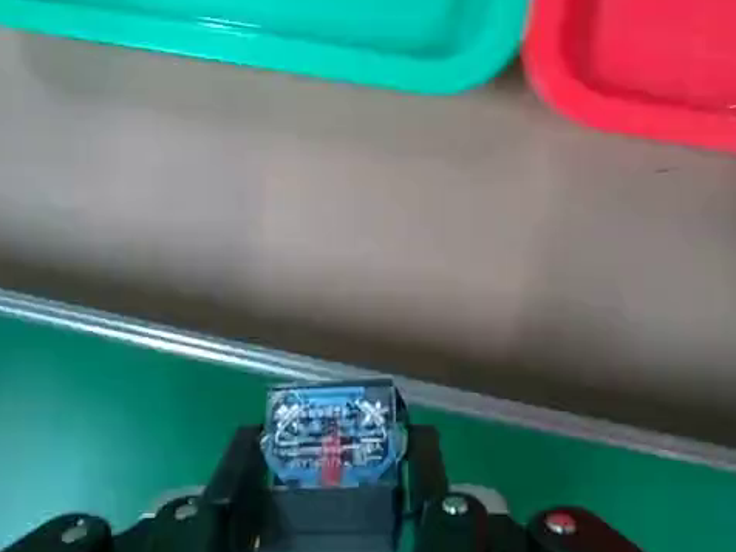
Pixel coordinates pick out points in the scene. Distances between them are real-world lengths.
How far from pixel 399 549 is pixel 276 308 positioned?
0.545 feet

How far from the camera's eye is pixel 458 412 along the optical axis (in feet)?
0.702

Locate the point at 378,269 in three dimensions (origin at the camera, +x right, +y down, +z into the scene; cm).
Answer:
(0.5, -0.3, 28.2)

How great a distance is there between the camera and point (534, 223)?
27.0 cm

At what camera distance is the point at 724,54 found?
251mm

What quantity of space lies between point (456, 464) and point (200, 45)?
200 mm

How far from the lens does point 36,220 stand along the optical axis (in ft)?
0.997

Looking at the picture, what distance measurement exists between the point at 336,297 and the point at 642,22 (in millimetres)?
185

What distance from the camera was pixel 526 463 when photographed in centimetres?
21.1

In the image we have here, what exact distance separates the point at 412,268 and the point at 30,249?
0.641ft

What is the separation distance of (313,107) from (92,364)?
0.483ft

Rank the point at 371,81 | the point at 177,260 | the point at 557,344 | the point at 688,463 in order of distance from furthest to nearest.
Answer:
1. the point at 177,260
2. the point at 557,344
3. the point at 371,81
4. the point at 688,463

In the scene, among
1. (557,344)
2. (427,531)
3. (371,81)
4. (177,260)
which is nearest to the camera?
(427,531)

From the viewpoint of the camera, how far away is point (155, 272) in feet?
0.975

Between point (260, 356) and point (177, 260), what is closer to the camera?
point (260, 356)

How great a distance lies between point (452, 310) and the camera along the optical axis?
0.279m

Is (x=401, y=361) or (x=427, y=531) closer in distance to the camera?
(x=427, y=531)

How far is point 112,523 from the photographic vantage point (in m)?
0.232

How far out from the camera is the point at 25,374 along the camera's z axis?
0.233 metres

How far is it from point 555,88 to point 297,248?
0.135 metres

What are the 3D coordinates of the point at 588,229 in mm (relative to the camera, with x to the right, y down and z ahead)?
(99, -21, 267)

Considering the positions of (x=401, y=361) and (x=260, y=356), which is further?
(x=401, y=361)

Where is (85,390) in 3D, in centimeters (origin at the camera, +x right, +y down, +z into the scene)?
(-10.7, 4.3, 23.1)
